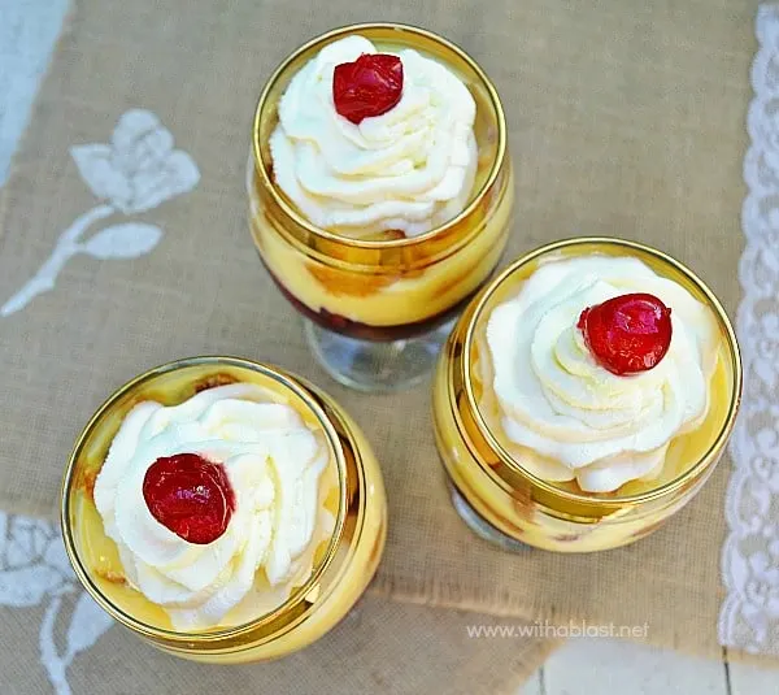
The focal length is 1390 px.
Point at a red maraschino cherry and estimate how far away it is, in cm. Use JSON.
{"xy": [627, 333], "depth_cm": 32.7}
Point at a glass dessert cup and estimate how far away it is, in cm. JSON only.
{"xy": [384, 273], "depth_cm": 36.0}
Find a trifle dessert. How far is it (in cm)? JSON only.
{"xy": [379, 194], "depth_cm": 36.5}
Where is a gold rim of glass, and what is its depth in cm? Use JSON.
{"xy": [262, 619], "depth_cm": 32.2}
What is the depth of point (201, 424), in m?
0.344
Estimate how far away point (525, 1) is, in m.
0.484
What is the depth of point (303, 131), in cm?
37.3
